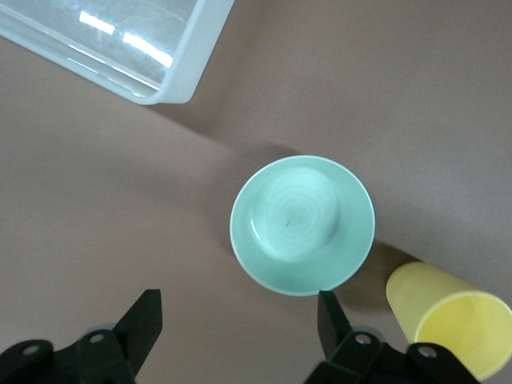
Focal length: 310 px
1. Which edge of the cup at 470,326, left or right as the camera sees it, should a person grab to hold it at the end nearest the gripper?
Left.
2. To look directly at the cup at 470,326, should a person facing the camera head-on turn left or right?
Left.
